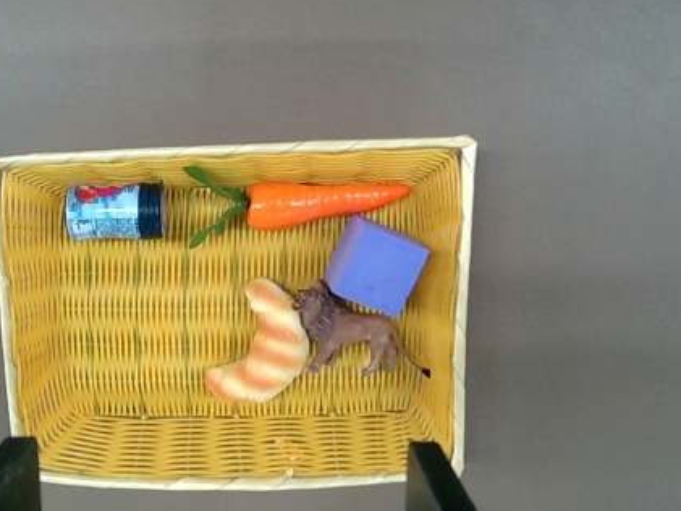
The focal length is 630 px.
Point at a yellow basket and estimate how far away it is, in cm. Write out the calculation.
Position in the image: (236, 474)
Opposite edges: (3, 327), (466, 308)
Size in pixels = √((466 − 3)² + (327 − 308)²) = 463 px
True size ≈ 38.3 cm
Distance from the camera = focal length × true size / size in pixels = 630 × 38.3 / 463 = 52.1 cm
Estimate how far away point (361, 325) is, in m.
0.55
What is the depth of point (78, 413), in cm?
59.0
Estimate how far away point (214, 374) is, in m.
0.57
